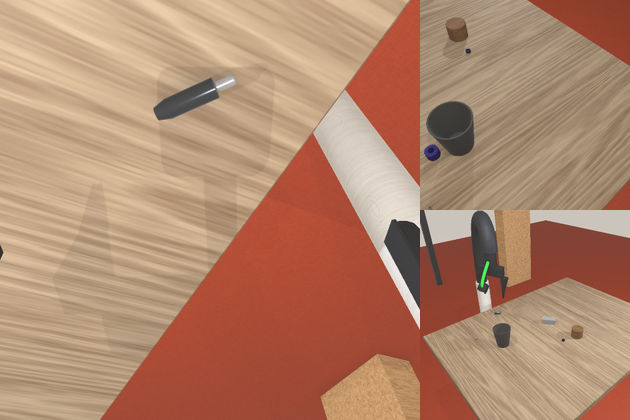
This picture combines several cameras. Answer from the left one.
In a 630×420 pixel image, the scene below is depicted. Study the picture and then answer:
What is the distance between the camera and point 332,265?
1.464m

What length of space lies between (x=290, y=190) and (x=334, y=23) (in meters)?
1.039

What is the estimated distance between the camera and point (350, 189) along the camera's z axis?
25.44 inches

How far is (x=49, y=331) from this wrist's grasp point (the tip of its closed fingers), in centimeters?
28.2

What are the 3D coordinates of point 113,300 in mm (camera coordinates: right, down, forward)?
(-75, 70, 329)

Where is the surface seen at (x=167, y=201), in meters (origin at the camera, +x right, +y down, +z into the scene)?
(-0.027, -0.006, 0.270)

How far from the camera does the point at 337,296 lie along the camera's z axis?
5.197 feet

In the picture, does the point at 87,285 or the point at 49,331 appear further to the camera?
the point at 49,331

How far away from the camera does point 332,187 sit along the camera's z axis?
1239 millimetres

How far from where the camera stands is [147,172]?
9.99 inches

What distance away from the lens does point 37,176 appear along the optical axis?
0.814 ft

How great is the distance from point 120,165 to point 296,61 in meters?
0.112

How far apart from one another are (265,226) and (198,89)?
1.122 m

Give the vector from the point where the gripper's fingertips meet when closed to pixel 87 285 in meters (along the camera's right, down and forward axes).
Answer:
(-0.086, 0.049, 0.201)

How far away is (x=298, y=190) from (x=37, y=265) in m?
1.016

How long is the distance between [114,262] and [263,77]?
0.163 meters

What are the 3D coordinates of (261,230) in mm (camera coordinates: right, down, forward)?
(157, 63, 1325)

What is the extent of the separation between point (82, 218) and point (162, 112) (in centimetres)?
9.6

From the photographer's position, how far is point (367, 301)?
5.316 feet

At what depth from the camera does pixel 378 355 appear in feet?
6.129

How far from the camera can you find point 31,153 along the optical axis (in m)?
0.238
